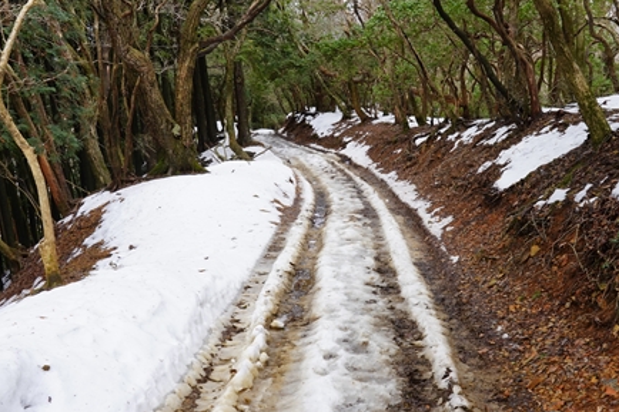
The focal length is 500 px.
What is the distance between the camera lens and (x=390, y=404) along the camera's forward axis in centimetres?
441

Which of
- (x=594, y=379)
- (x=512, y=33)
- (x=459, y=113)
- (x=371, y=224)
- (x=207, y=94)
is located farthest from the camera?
(x=207, y=94)

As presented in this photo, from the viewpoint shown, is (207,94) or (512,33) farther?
(207,94)

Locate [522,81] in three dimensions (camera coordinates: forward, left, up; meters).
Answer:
(13.74, -5.89, 3.43)

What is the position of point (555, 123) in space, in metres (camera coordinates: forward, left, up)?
(11.40, -5.63, 1.90)

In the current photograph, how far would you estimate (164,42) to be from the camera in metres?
20.5

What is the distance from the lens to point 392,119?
2928 centimetres

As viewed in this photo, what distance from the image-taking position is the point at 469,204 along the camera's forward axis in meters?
10.7

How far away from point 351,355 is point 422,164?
11.8 m

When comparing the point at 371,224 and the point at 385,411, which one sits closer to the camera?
the point at 385,411

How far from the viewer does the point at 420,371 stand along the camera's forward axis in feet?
16.0

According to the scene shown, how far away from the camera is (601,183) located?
22.2 feet

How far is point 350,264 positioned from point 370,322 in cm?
218

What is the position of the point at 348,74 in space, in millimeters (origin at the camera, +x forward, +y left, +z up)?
(26770, -2116, 7029)

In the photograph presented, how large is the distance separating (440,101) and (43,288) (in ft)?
48.7

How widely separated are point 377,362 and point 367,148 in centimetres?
1955

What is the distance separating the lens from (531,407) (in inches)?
166

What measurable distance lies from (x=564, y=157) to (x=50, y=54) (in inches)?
504

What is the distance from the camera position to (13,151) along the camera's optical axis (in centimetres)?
1430

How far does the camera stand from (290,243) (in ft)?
31.3

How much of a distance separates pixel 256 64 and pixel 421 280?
2205 cm

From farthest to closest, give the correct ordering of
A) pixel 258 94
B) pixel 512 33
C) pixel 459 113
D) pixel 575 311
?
pixel 258 94 > pixel 459 113 > pixel 512 33 > pixel 575 311

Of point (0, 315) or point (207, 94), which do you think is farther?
point (207, 94)
